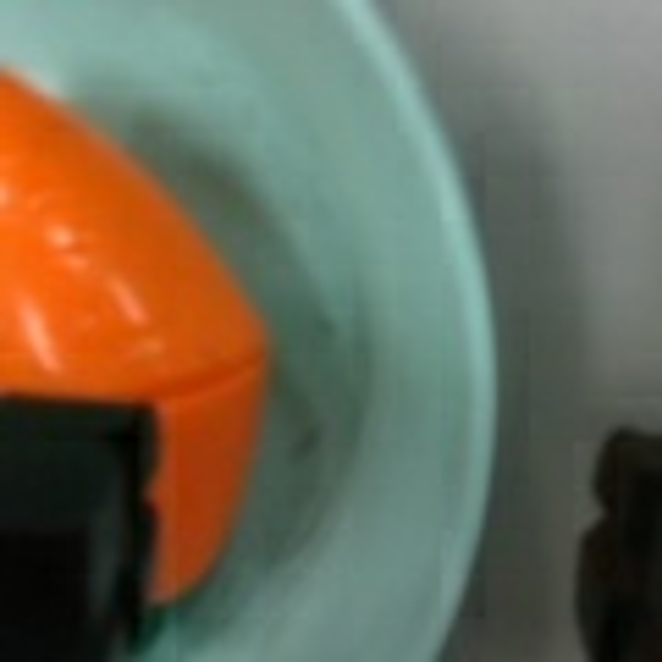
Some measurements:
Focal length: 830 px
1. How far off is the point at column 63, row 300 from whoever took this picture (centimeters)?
10.6
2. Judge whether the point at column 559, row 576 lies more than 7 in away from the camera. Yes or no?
no
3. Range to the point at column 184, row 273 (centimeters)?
10.9
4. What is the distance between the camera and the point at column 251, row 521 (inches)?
5.0
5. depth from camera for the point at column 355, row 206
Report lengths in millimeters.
111
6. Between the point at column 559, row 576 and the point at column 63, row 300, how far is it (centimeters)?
8.3
